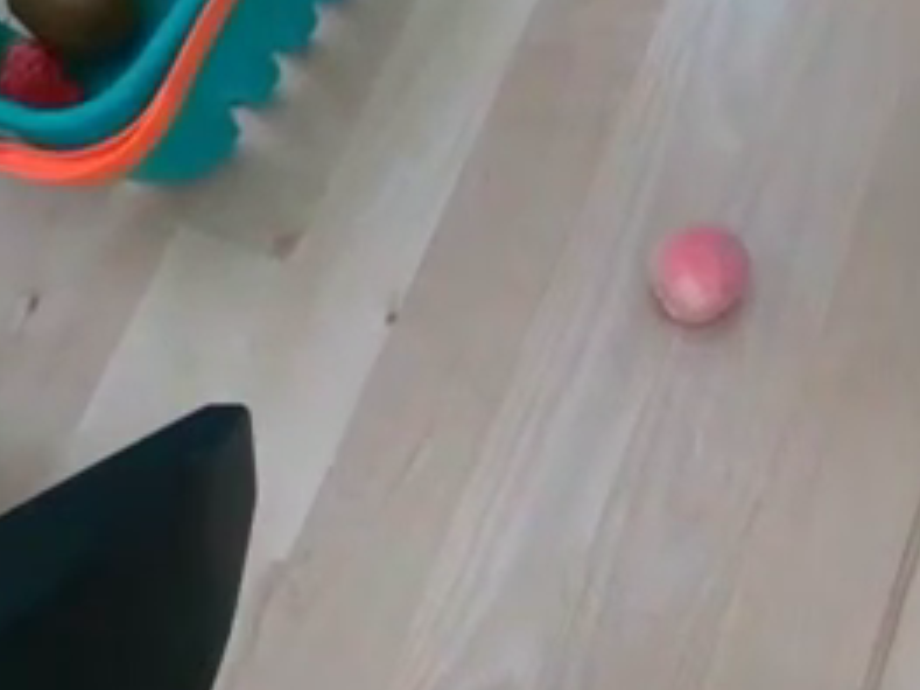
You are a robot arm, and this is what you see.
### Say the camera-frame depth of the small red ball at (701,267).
37.5 cm

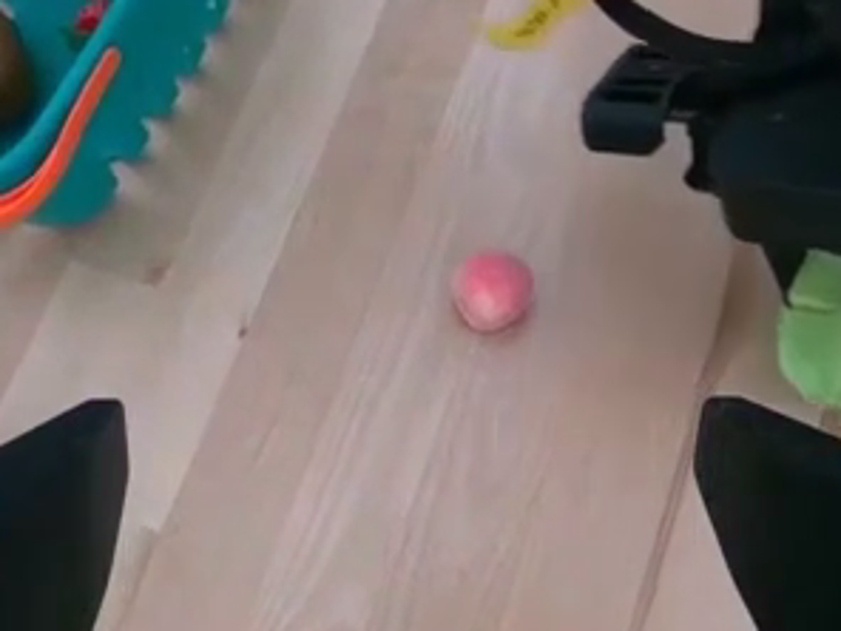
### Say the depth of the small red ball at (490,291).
37.4 cm

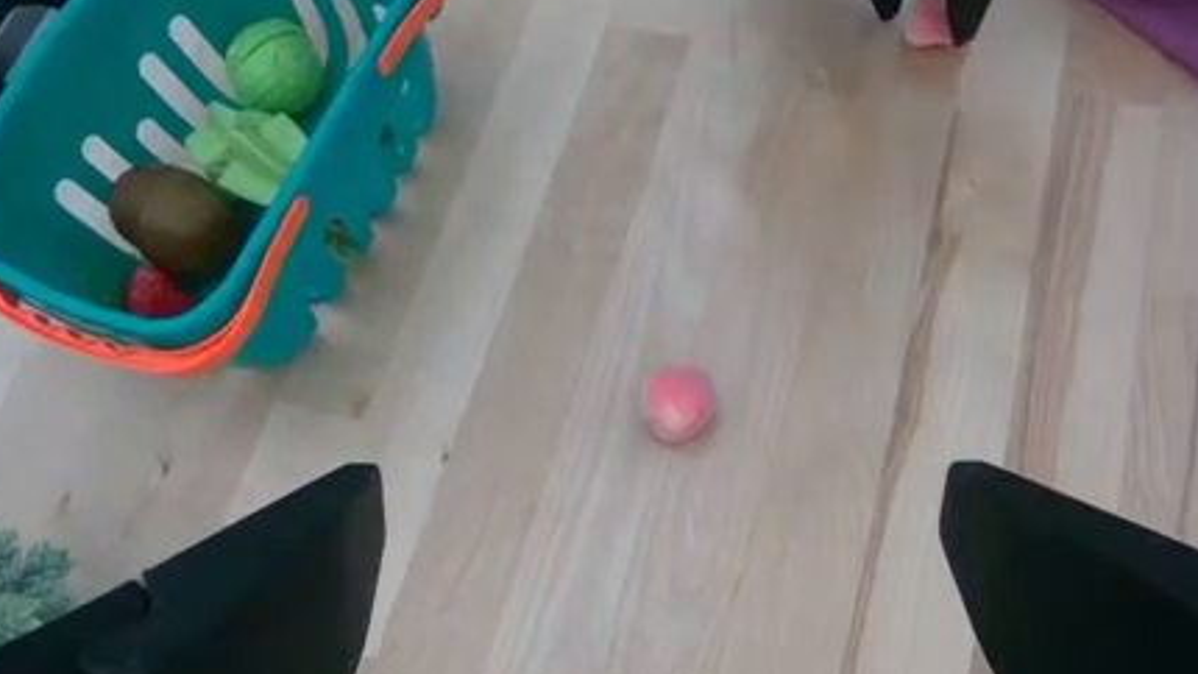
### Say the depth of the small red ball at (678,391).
38.7 cm

